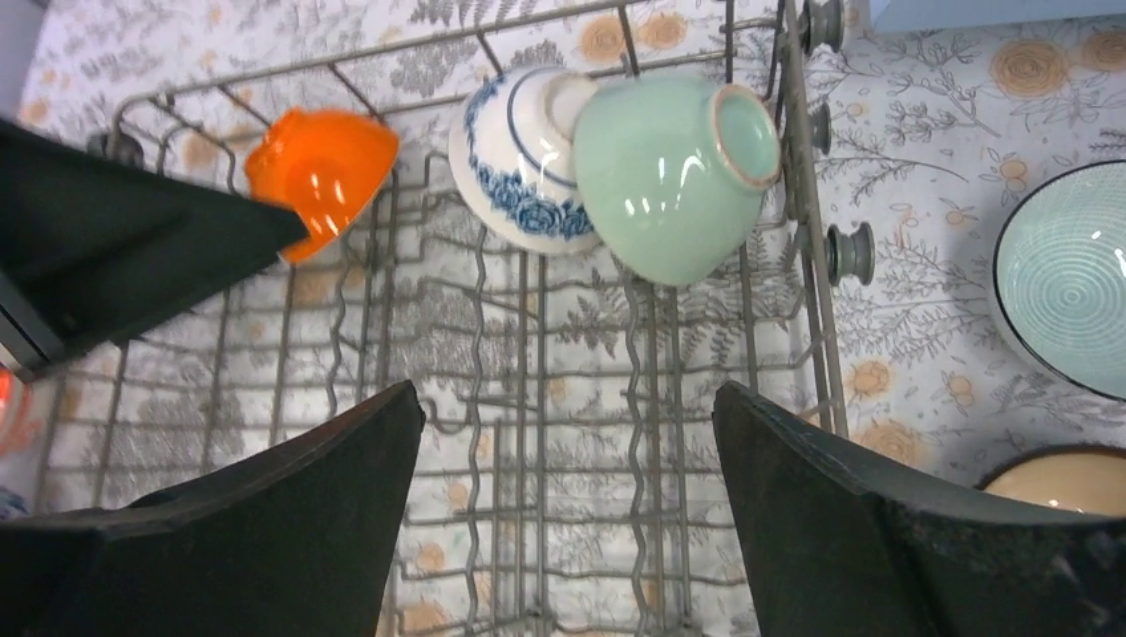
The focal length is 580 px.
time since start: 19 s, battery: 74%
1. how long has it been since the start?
it's been 19 seconds since the start.
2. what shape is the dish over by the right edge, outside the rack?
round
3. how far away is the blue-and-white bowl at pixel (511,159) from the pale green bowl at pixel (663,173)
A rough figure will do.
I get 3 inches.
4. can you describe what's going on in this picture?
a wire dish rack sits on a surface with a floral pattern, and a few bowls are tipped on their sides along its far end. dark gripper parts reach in from the bottom, and another dark shape pokes in from the left near an orange bowl. more round dishes are partly visible on the right.
